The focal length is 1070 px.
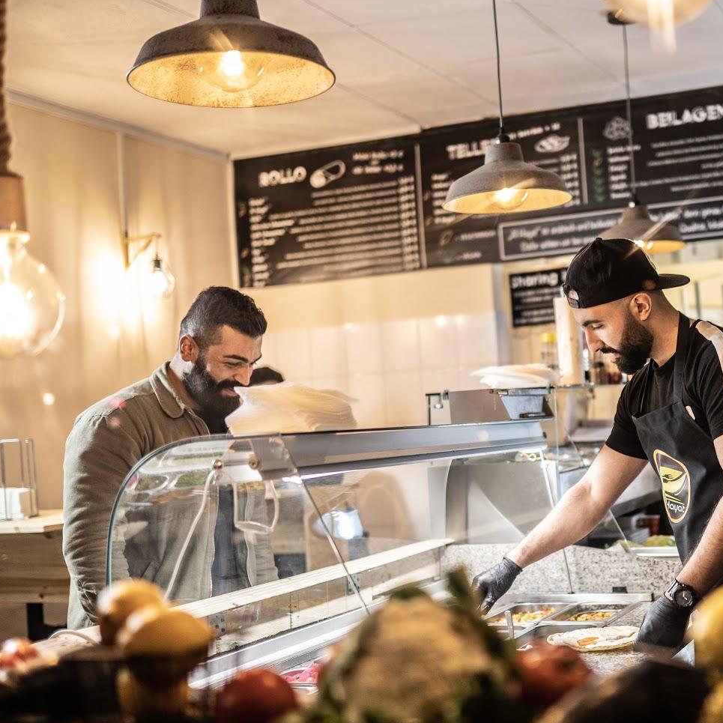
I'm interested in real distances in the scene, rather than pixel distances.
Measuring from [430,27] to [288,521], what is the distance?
321 centimetres

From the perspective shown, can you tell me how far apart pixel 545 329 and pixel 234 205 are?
2.17 metres

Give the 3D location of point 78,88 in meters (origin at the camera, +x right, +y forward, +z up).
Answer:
(-1.44, 5.44, 1.39)

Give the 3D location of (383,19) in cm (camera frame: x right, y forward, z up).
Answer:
(10, 473, 151)

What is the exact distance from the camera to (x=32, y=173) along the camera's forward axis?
18.2ft

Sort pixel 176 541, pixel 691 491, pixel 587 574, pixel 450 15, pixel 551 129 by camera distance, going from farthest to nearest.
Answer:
pixel 551 129
pixel 450 15
pixel 587 574
pixel 691 491
pixel 176 541

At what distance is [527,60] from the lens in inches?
213

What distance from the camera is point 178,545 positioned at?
2.30m

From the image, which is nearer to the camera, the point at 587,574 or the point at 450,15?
the point at 587,574

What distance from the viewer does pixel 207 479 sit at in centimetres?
227

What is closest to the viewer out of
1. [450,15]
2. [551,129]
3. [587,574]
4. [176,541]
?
[176,541]

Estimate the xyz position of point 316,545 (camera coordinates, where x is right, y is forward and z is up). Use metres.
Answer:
(-0.10, 2.35, -0.40)

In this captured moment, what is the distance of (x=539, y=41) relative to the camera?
5131mm

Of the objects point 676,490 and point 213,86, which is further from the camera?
point 676,490

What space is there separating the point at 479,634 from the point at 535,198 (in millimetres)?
2700

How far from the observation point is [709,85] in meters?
5.97

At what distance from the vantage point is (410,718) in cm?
113

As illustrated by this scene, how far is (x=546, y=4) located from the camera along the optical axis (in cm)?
465

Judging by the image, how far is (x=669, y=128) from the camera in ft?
19.8

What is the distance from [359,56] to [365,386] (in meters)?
2.25

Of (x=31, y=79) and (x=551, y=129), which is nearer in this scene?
(x=31, y=79)

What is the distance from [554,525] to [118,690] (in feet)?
6.73

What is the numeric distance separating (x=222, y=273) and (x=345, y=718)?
5902 millimetres
